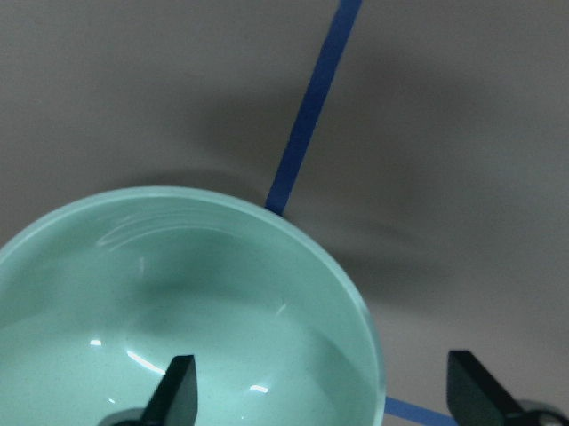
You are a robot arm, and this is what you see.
What distance separates pixel x=5, y=126 from pixel x=420, y=207?
(1) 22.6 inches
(2) 15.9 inches
(3) 7.8 inches
(4) 11.2 inches

(3) 7.8 inches

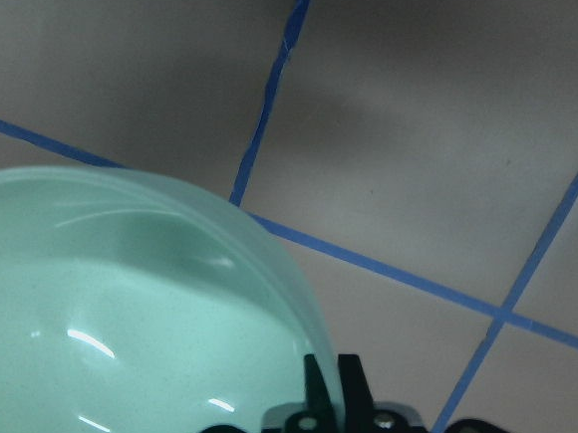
What distance separates pixel x=444, y=10 from pixel x=34, y=126?
(1) 5.7 inches
(2) 12.5 inches

(2) 12.5 inches

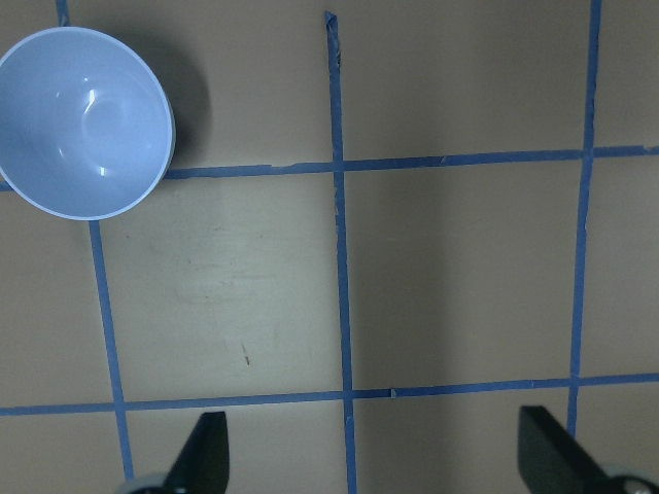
What distance separates pixel x=202, y=98 from pixel x=521, y=348?
(1) 15.9 inches
(2) 10.8 inches

(1) 15.9 inches

